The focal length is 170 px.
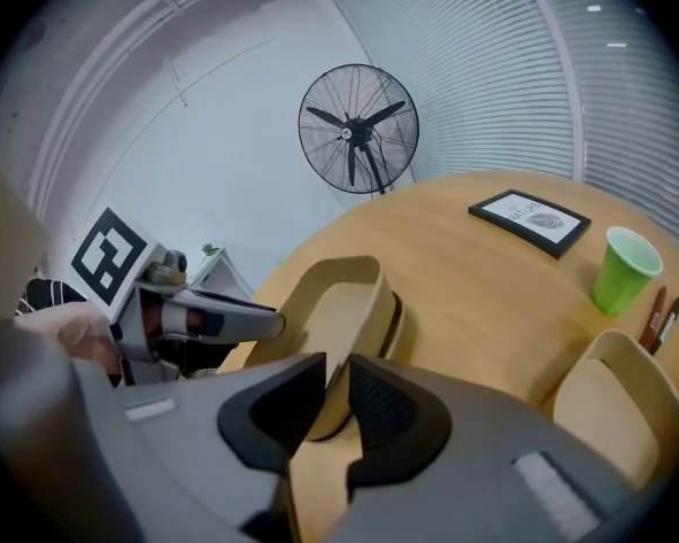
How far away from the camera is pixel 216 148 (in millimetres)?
1003

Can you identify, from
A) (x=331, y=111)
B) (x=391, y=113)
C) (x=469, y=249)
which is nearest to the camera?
(x=469, y=249)

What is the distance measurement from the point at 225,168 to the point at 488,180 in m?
1.59

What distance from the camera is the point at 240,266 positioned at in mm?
1538

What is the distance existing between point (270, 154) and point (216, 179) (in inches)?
19.04

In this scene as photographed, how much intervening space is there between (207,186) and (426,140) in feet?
5.30

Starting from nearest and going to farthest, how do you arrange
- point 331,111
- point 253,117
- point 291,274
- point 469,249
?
point 469,249
point 291,274
point 331,111
point 253,117

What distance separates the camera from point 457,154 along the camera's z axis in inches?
26.86

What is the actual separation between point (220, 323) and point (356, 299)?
0.434 ft

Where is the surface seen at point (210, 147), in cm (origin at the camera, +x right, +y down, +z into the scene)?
(-98.7, -95.3, 98.6)

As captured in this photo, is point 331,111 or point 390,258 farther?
point 331,111

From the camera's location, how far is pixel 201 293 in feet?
0.49

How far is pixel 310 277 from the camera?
8.12 inches

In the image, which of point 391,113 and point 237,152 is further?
point 237,152

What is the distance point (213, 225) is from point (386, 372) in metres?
1.71

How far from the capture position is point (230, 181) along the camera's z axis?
1.16 meters

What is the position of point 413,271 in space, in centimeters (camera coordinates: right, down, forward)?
(11.3, 0.0, 25.6)

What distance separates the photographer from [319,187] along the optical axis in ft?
4.28

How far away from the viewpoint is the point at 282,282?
400 millimetres

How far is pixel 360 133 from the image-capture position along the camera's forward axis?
2.649 ft

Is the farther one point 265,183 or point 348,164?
point 265,183

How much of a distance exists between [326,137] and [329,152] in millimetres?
92

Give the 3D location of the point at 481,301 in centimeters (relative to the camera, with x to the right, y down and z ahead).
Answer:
(16.6, 3.5, 16.9)
